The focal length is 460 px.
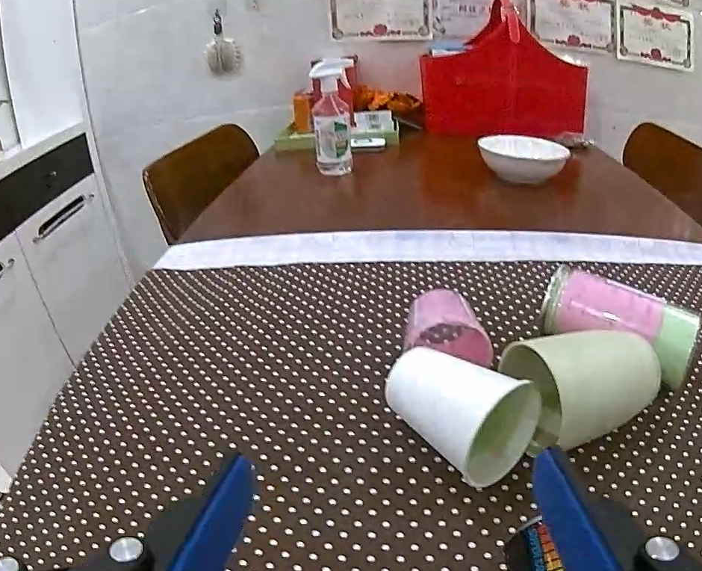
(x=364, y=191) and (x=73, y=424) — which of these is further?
(x=364, y=191)

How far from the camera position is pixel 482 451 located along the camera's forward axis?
0.283 meters

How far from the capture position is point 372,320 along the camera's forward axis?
44.4 cm

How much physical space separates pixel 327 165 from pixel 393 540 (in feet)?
2.382

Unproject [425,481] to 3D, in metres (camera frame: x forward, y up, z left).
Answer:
(0.282, -0.130, -0.048)

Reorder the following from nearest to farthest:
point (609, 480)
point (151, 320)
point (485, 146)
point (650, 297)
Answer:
point (609, 480)
point (650, 297)
point (151, 320)
point (485, 146)

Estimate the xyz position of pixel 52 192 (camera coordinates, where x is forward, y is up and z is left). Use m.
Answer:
(1.193, 0.312, 0.929)

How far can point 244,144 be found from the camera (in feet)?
3.666

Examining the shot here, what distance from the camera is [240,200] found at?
2.585 ft

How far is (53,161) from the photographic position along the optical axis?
118.6 cm

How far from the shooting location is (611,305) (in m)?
0.330

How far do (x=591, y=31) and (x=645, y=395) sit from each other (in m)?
1.256

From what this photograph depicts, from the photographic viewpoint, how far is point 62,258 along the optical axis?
124.4 centimetres

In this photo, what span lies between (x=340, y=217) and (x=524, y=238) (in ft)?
0.866

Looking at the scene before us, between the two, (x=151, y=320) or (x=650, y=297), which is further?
(x=151, y=320)

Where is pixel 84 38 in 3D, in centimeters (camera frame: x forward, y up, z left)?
(119.0, 84.9, 90.4)

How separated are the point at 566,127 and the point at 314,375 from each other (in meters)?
1.020

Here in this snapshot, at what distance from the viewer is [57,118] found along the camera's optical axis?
131.7cm

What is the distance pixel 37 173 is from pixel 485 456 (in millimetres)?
1408

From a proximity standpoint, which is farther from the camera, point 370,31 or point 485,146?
point 370,31

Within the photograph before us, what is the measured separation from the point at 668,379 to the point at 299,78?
1.243 meters

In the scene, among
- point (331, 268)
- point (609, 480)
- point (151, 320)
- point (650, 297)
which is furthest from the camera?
point (331, 268)

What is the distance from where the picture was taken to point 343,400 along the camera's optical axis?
14.00 inches
